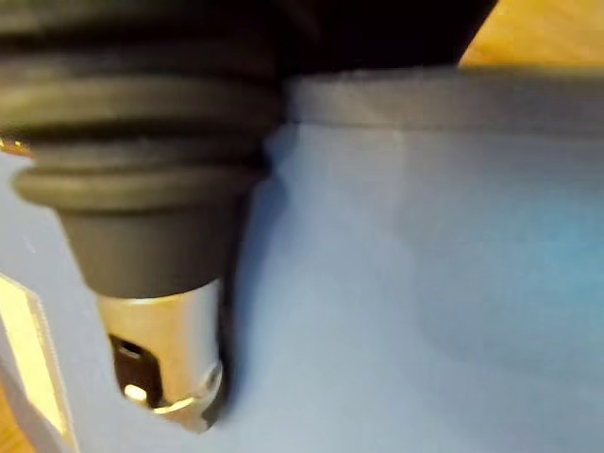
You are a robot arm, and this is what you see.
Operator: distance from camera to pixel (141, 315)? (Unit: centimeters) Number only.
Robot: 10.3
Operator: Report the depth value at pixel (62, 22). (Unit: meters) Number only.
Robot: 0.087
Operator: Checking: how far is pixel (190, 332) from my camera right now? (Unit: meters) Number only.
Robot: 0.106
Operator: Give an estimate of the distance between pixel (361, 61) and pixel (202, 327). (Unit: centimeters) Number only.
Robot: 11.0
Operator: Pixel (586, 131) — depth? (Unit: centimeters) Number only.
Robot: 8.6
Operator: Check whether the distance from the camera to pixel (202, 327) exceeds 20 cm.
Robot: No.
